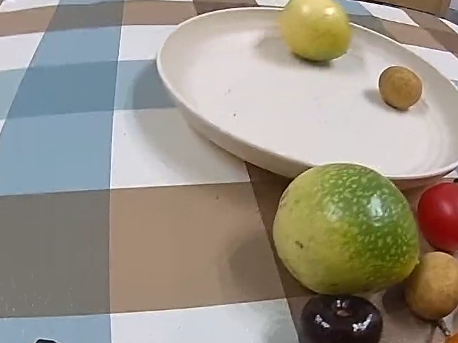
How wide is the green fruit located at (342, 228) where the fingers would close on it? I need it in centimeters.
Approximately 5.0 cm
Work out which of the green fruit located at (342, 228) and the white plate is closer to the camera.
The green fruit
